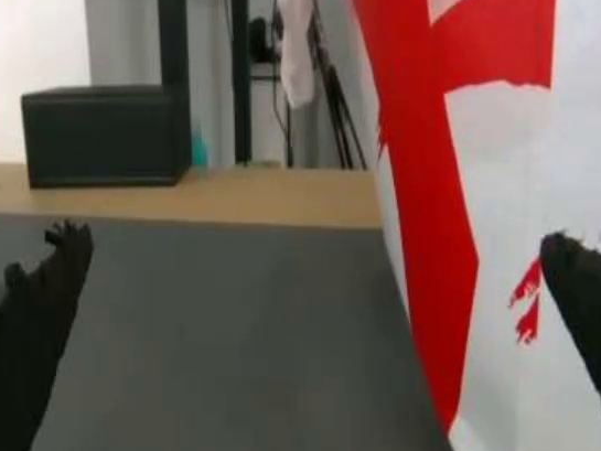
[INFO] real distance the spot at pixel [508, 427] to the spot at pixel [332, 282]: 0.25 m
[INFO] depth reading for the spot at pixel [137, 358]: 0.34 m
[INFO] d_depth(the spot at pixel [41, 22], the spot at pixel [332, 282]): 0.39 m
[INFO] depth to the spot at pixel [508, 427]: 0.21 m
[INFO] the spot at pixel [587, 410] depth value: 0.20 m
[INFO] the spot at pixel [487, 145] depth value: 0.19 m
